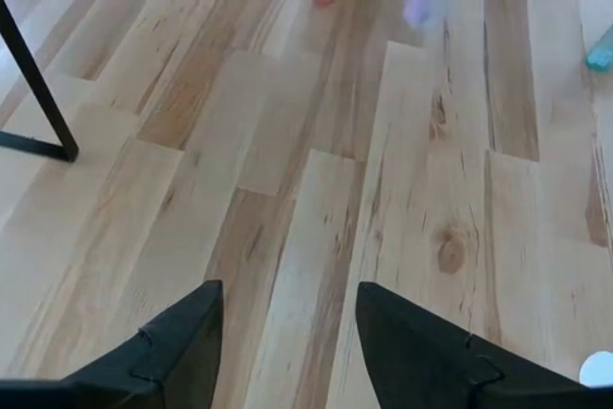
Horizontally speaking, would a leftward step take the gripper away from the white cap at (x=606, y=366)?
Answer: yes
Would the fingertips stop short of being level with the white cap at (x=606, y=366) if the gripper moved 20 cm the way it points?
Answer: no
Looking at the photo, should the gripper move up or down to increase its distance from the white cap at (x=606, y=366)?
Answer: up
